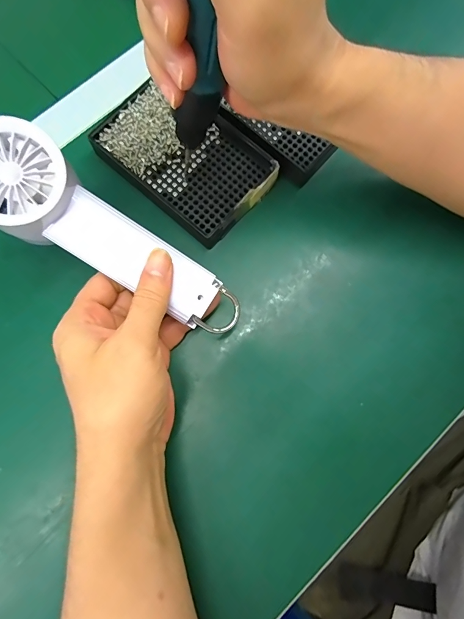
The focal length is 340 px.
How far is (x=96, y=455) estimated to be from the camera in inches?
7.37

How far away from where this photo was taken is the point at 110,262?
22.8 cm

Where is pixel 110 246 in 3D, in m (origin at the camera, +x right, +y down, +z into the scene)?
(-0.081, -0.042, 0.227)

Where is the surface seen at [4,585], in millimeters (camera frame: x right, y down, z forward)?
(-164, 199, 246)

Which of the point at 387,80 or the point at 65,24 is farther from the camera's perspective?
the point at 65,24

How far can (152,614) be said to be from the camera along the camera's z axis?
18.4cm

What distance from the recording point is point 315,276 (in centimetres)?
28.7

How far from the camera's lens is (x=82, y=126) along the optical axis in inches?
11.81

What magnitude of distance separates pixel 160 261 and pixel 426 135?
179 mm

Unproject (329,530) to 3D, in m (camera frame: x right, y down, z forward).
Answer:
(0.091, 0.206, 0.318)

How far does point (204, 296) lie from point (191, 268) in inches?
0.86

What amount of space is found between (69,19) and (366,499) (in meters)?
0.529

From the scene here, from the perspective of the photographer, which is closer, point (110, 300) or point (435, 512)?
point (110, 300)

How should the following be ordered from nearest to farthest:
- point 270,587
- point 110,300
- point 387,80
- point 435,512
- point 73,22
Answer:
point 387,80 < point 110,300 < point 270,587 < point 73,22 < point 435,512

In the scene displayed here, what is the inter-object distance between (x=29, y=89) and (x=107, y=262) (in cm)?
23.7

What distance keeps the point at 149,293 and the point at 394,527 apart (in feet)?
1.255

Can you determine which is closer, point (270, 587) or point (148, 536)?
point (148, 536)

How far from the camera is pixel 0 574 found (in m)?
0.244

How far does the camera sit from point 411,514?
38.1 cm

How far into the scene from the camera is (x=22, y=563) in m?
0.244

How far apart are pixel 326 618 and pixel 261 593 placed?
7.87 inches

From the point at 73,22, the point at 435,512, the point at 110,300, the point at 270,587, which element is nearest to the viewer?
the point at 110,300

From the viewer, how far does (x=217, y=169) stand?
289mm
